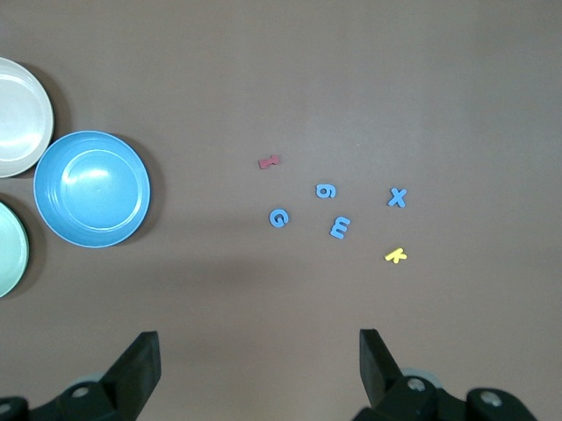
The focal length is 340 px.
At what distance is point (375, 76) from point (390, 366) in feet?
1.799

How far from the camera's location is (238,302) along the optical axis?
60.9 centimetres

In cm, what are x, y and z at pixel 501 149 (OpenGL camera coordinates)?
(37.7, 10.8, -58.0)

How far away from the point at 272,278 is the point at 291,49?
1.295 ft

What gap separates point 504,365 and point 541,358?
67mm

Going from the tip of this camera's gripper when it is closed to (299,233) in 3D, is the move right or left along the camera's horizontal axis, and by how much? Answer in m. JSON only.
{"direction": "right", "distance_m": 0.039}

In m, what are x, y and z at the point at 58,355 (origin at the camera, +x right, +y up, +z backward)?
(-0.415, -0.266, -0.622)

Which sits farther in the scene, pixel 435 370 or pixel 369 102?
pixel 435 370

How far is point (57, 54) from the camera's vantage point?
22.60 inches

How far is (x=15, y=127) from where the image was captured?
0.581 m

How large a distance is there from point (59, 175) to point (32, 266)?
177mm

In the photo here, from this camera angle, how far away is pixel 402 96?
1.883 ft

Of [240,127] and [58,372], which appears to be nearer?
[240,127]

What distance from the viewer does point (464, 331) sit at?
2.002 ft

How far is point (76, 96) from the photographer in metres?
0.580

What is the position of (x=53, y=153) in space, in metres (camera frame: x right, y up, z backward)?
(-0.384, 0.097, -0.563)

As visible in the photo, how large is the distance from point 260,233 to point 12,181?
0.448 meters

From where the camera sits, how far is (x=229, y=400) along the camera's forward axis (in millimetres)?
626

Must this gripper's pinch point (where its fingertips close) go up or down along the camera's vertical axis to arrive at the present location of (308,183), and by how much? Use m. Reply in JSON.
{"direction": "up", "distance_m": 0.109}

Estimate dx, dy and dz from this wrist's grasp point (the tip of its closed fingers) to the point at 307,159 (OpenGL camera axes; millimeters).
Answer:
(54, 151, -422)

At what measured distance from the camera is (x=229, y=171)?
588mm

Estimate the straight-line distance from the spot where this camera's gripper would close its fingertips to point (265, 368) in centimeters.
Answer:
51.0

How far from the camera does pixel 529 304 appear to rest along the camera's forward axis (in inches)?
23.81

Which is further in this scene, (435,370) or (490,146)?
(435,370)

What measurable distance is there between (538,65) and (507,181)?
0.198 meters
